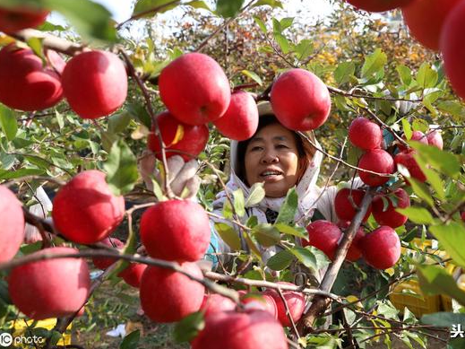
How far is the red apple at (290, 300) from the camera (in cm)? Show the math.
Edge pixels: (280, 282), (299, 319)
True size ≈ 8.0 cm
Size in pixels = √((299 - 280)² + (319 - 282)²) = 42 px
Focal length ≈ 430 px
Depth = focal length × true size / size in pixels = 430 × 8.0 / 42 = 81.9 cm
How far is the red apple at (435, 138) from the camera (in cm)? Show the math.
Edge pixels: (436, 129), (436, 147)
True size ≈ 4.8 cm
Size in pixels = 147 - 129 = 18 px
Depth = focal length × true size / size in pixels = 430 × 4.8 / 18 = 114.7 cm
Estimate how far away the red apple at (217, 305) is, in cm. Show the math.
Edge pixels: (200, 310), (234, 302)
True size ≈ 4.2 cm
Size in pixels = √((234 - 200)² + (310 - 302)²) = 35 px
Depth = focal length × true size / size in pixels = 430 × 4.2 / 35 = 51.6 cm
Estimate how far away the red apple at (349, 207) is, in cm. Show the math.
Edge pixels: (334, 210), (369, 210)
True size ≈ 9.9 cm
Size in pixels = 369 - 334 = 35 px
Depth = focal length × true size / size in pixels = 430 × 9.9 / 35 = 121.6 cm
